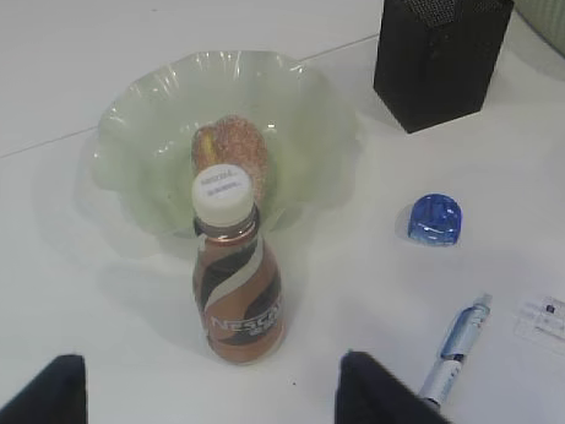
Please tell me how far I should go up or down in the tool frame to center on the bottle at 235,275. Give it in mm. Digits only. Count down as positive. 71
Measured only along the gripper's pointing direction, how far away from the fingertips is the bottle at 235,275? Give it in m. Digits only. 0.213
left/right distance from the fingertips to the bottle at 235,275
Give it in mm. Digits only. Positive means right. 17
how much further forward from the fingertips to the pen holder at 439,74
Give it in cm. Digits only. 40.2
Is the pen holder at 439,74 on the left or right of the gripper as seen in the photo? right
